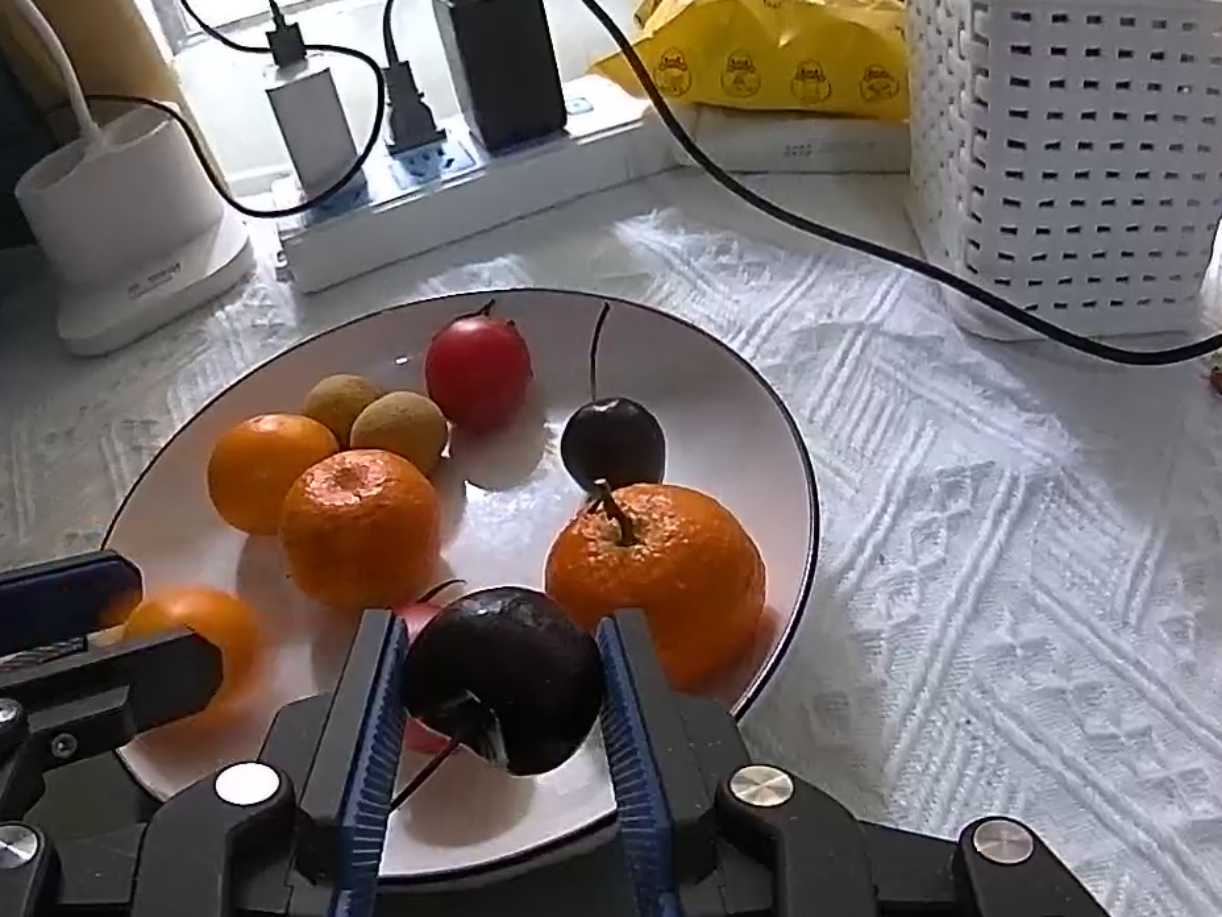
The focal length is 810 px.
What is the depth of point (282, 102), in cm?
30.0
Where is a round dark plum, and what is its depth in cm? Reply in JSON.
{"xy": [504, 679], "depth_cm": 10.6}
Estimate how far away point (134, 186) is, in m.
0.339
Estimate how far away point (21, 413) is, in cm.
31.4
